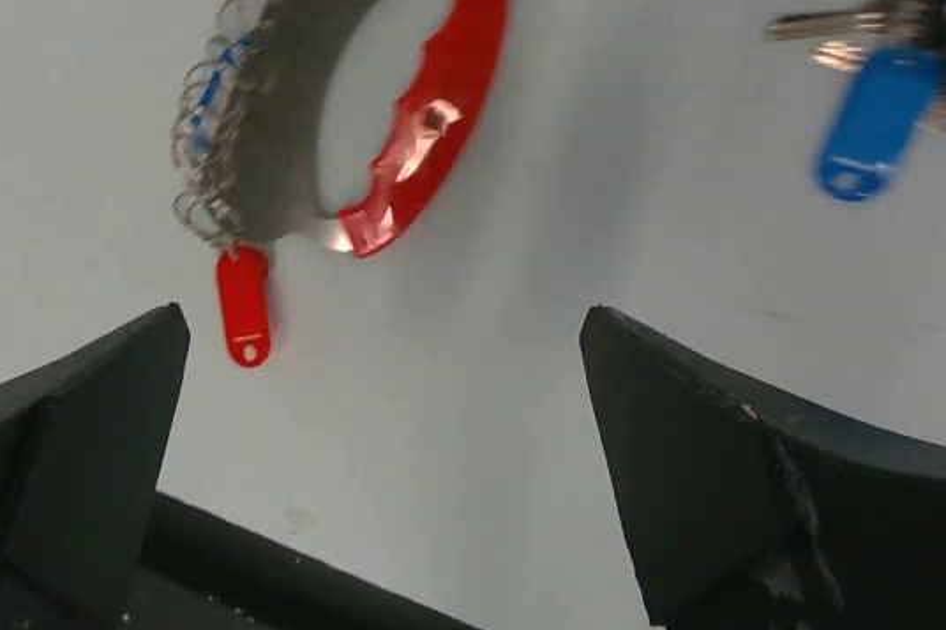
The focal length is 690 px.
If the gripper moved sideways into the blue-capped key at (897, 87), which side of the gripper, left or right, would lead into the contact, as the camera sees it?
Right.
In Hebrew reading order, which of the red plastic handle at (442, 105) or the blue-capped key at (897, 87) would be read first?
The blue-capped key.
